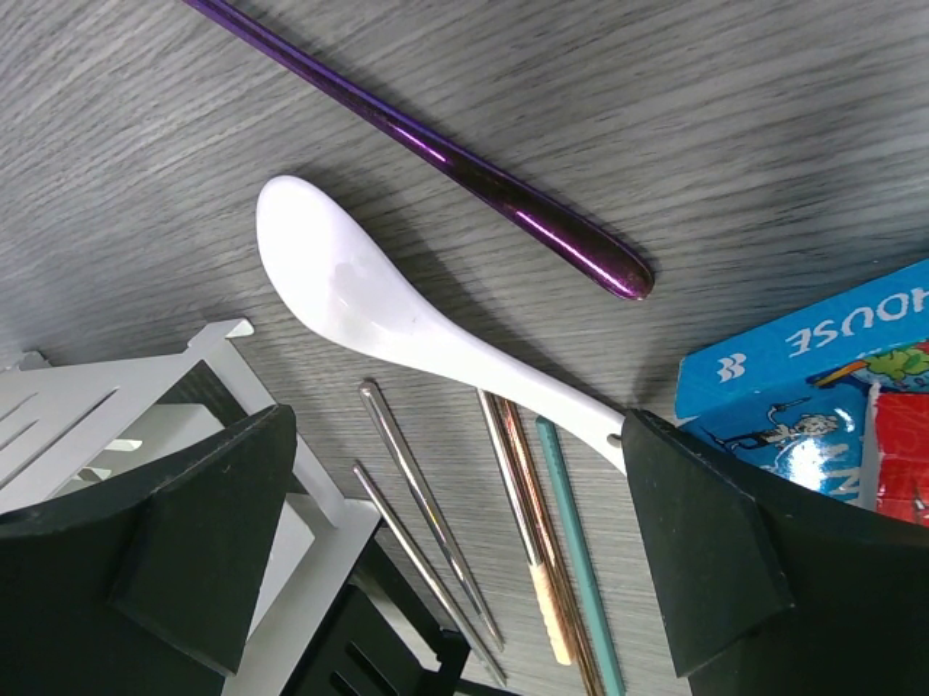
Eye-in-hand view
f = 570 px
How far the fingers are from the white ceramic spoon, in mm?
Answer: 48
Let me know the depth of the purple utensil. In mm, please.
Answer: 125
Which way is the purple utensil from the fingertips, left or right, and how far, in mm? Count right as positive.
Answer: 32
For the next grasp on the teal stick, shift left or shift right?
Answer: right
